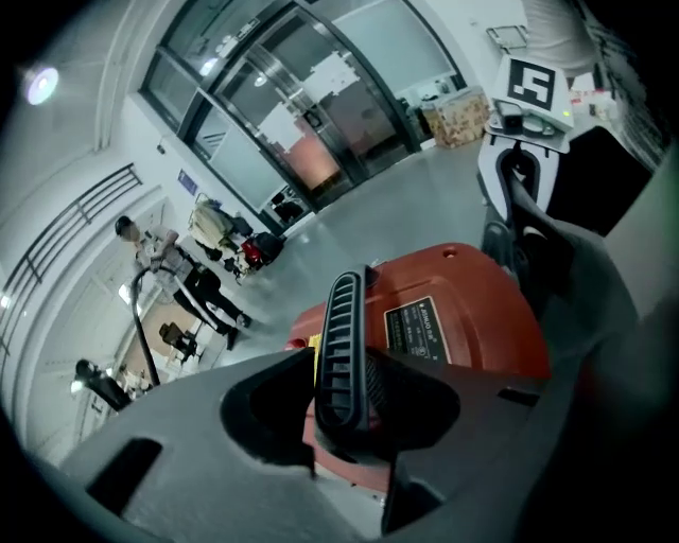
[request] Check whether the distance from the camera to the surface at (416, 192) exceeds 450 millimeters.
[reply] Yes
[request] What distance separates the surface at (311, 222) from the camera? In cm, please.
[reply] 234.5 centimeters
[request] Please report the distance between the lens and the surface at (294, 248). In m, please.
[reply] 2.027 meters
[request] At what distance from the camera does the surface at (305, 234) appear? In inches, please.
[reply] 83.7 inches
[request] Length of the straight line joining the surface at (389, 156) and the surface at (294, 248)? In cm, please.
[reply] 173.2 centimeters
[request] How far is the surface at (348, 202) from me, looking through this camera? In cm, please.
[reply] 188.6 centimeters
